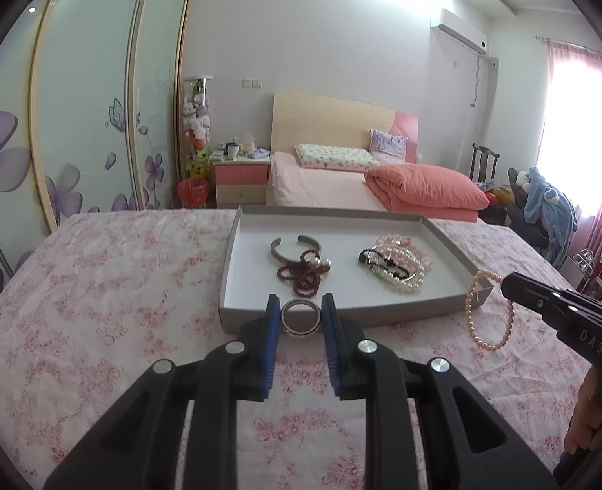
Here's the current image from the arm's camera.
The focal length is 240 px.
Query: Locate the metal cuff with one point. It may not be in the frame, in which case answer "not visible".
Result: (286, 250)
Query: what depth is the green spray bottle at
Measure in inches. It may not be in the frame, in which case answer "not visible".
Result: not visible
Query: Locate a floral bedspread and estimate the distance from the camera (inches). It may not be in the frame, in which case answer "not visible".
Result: (106, 301), 8.0 inches
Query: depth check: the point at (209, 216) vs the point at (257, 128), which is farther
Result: the point at (257, 128)
